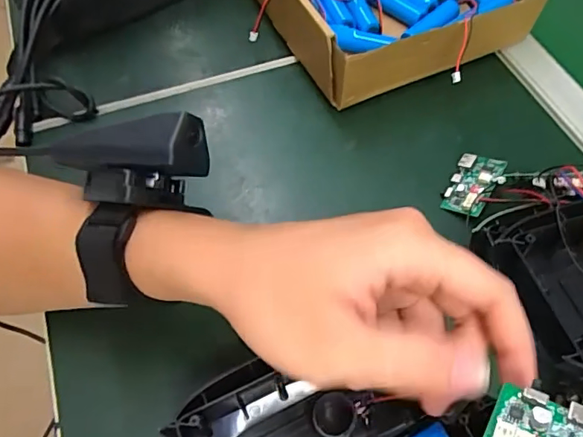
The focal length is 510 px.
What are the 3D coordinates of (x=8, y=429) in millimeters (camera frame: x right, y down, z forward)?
(-498, 379, 994)

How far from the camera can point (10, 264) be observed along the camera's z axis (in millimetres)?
289

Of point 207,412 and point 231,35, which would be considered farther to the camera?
point 231,35

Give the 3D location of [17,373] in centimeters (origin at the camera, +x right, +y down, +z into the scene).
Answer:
(-49.1, 28.2, 100.7)

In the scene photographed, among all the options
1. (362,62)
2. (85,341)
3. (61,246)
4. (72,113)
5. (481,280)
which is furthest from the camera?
(72,113)

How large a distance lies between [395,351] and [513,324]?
0.05 meters

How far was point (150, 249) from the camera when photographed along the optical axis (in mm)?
237

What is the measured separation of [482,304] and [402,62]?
256mm

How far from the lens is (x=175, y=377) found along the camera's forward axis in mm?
311

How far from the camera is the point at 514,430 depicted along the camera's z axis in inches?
6.77

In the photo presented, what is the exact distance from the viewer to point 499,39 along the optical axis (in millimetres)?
417

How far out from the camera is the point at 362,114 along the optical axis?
1.357 ft

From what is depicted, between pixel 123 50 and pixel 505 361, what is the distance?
40.3 centimetres

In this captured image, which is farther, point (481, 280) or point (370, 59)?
point (370, 59)

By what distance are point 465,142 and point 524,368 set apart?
228 mm

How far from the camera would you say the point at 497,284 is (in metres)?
0.20

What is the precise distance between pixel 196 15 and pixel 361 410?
0.37m

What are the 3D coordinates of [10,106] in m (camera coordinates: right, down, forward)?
(-0.212, -0.087, 0.420)

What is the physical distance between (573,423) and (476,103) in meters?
0.30

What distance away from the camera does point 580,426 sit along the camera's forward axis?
17.1 centimetres

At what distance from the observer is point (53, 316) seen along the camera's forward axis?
1.066 ft

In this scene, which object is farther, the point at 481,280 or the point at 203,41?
the point at 203,41

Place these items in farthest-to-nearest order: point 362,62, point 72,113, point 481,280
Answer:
1. point 72,113
2. point 362,62
3. point 481,280
